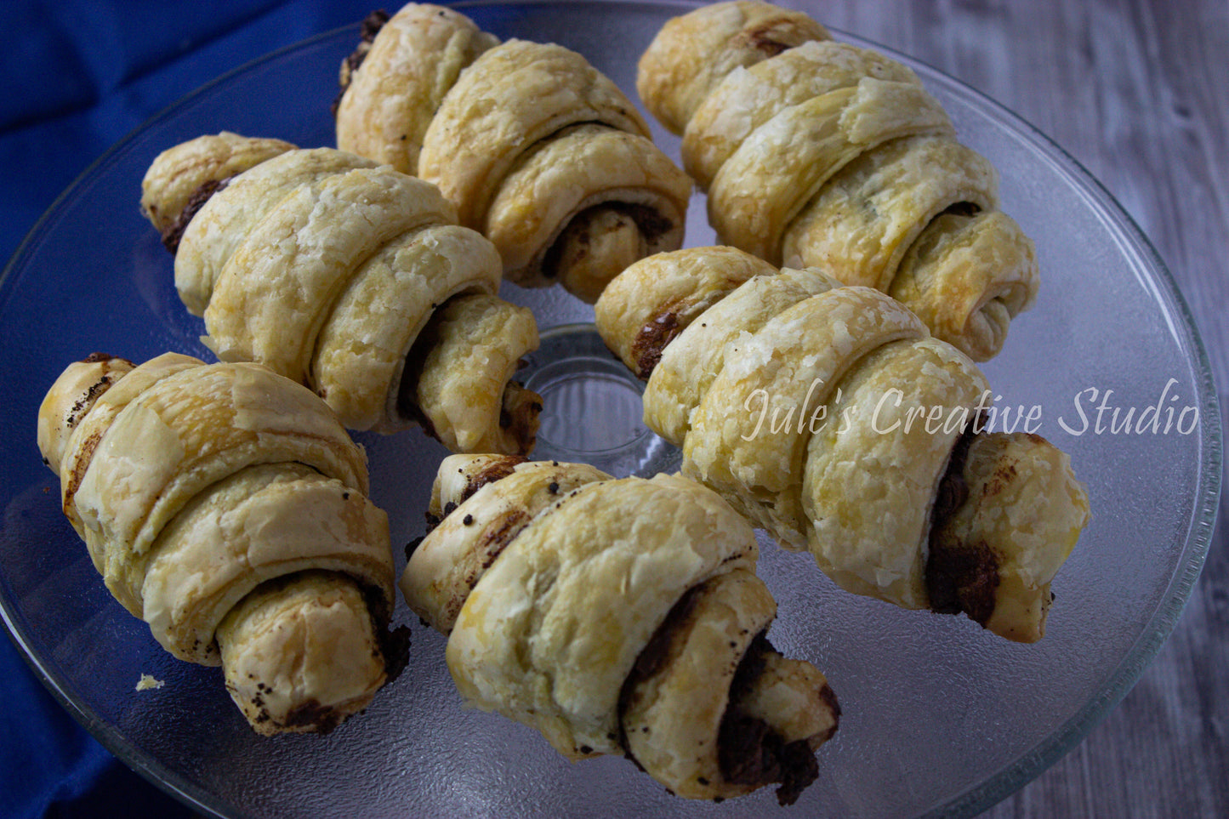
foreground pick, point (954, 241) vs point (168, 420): point (168, 420)
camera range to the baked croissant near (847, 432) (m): 0.347
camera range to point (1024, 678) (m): 0.371
